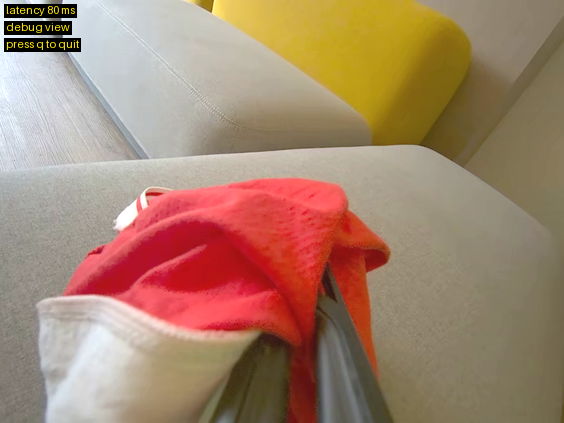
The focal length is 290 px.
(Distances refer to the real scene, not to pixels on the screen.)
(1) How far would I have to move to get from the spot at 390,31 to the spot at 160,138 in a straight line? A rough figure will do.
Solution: Around 669 mm.
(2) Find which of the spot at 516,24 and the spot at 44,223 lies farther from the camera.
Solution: The spot at 516,24.
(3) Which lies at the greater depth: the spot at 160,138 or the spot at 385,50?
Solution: The spot at 385,50.
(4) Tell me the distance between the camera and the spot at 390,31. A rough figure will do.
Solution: Around 771 mm.
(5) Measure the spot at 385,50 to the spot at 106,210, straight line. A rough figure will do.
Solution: Around 825 mm.
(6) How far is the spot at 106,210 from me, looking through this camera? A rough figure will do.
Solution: Around 248 mm.
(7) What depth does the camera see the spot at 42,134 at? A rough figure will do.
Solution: Around 850 mm.
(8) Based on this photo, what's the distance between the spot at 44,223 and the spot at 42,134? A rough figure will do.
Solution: Around 837 mm.
